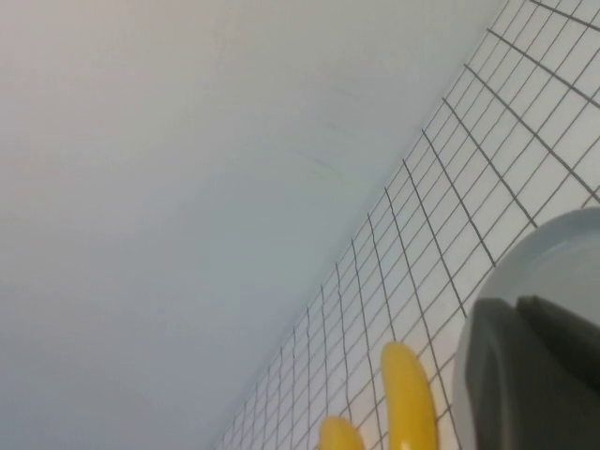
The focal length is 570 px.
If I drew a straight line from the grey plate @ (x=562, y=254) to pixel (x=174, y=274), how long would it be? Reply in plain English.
That's roughly 605 mm.
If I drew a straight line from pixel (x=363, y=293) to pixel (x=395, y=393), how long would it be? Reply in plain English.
That's roughly 237 mm.
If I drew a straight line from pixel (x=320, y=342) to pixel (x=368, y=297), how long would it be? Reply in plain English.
That's roughly 134 mm.
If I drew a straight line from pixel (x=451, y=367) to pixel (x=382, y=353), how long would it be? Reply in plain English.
That's roughly 87 mm.
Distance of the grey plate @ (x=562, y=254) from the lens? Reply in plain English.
Depth: 402 mm.
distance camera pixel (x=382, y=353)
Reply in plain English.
It's 554 mm away.
